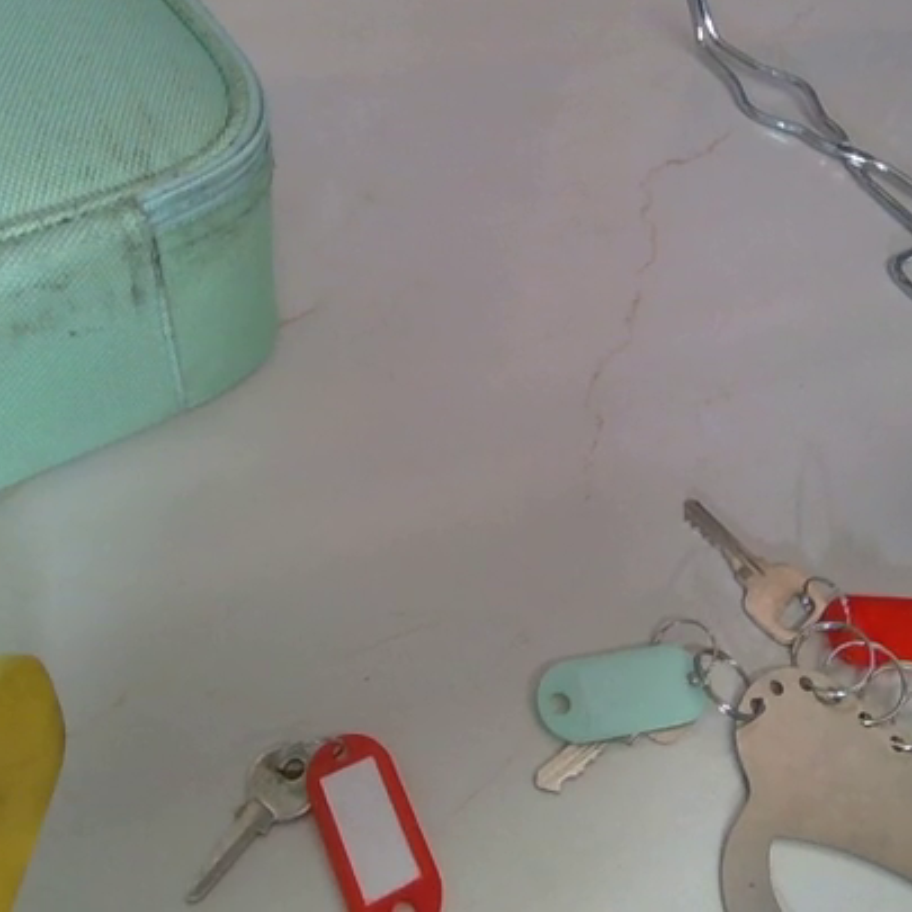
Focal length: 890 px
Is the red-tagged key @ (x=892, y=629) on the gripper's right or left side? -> Right
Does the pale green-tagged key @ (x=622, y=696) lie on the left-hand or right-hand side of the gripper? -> Right
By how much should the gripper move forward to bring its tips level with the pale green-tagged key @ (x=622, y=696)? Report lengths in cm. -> About 11.3 cm
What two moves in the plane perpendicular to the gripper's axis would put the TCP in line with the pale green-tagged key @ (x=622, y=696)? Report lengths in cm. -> Right by 3.5 cm / down by 11.6 cm
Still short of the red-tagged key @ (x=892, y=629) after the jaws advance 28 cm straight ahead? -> No
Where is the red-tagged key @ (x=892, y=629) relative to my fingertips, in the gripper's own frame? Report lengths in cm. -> Right by 12.1 cm / down by 11.6 cm / forward by 14.0 cm
